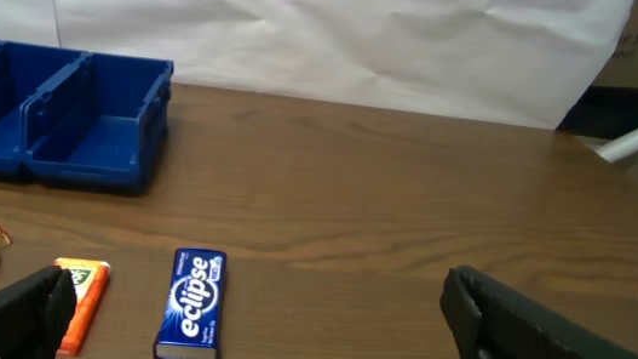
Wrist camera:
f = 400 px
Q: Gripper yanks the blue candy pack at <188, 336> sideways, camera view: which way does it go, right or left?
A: right
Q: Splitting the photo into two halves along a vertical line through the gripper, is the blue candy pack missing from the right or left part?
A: right
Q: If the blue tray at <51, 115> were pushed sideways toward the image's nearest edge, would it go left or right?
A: left
